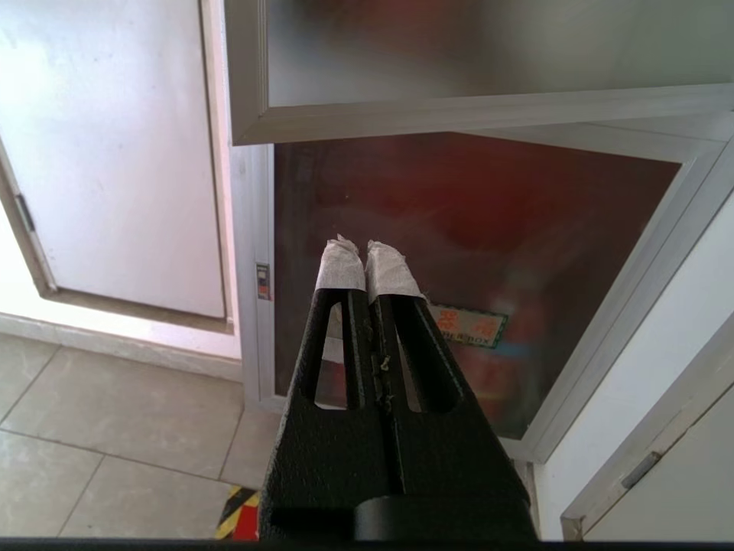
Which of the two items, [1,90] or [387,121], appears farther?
[1,90]

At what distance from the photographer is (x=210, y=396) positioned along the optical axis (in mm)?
1318

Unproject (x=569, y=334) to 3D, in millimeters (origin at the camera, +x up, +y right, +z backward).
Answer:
(-101, 342, -875)

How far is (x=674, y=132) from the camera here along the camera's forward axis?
636 mm

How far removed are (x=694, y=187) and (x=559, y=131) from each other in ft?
0.596

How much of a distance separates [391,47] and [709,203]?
0.492m

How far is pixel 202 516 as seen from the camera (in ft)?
3.569

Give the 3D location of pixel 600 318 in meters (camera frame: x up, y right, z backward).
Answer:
(-0.070, 0.375, -0.834)

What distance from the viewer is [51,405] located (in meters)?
1.229

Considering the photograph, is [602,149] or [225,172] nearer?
[602,149]

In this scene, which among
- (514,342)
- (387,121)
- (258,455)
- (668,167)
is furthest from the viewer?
(258,455)

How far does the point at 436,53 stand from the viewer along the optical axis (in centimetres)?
44.5

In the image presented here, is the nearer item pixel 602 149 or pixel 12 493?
pixel 602 149

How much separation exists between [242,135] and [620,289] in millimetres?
631

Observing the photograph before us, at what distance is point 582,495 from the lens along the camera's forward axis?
92.2 cm

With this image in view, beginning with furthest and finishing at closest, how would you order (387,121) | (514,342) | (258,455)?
(258,455) → (514,342) → (387,121)

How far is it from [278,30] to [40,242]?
1.125 m

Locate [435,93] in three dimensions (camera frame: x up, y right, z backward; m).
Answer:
(0.171, 0.062, -0.470)

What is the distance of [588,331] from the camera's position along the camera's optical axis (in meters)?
0.856

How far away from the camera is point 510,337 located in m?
0.903

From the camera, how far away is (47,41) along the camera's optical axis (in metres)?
0.877

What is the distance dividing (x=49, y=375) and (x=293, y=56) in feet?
4.254

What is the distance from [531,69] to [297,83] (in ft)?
0.758
